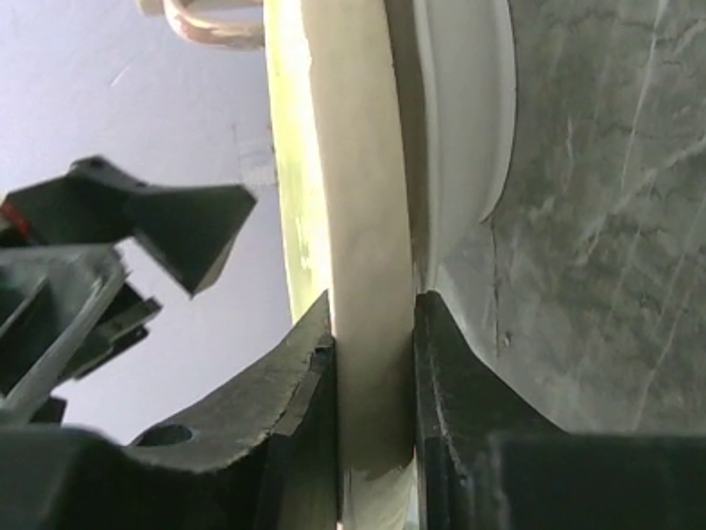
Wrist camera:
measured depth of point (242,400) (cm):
9
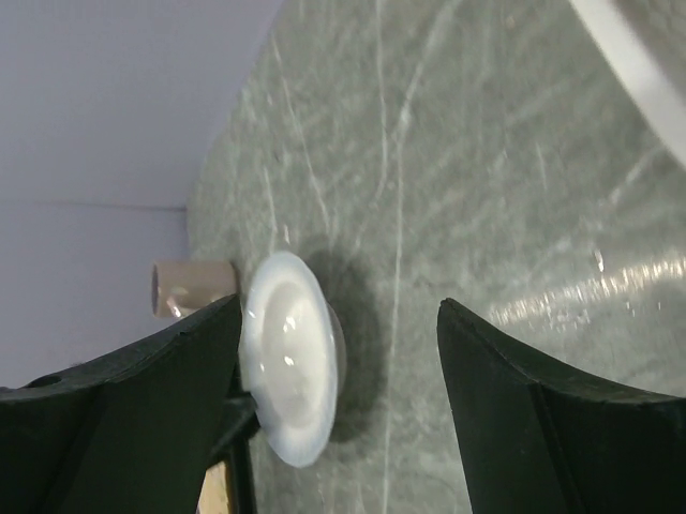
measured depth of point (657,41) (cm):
12
